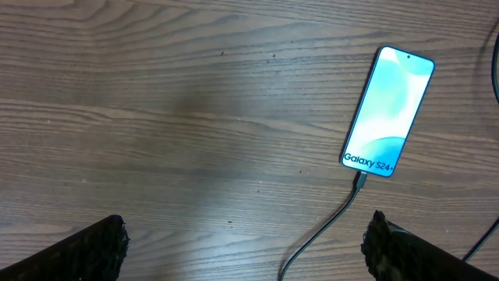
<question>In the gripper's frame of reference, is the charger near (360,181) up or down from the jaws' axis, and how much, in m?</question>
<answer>down 0.126 metres</answer>
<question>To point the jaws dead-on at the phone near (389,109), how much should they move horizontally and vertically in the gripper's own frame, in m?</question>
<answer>right 0.177 metres; down 0.033 metres</answer>
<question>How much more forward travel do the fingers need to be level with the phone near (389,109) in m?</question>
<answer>0.235 metres</answer>
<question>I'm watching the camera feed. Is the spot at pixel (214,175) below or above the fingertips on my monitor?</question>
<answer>above</answer>
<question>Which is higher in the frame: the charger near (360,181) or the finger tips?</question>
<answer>the charger near (360,181)</answer>
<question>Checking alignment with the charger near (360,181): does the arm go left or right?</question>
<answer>right</answer>
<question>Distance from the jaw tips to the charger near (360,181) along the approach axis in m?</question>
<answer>0.210 metres</answer>
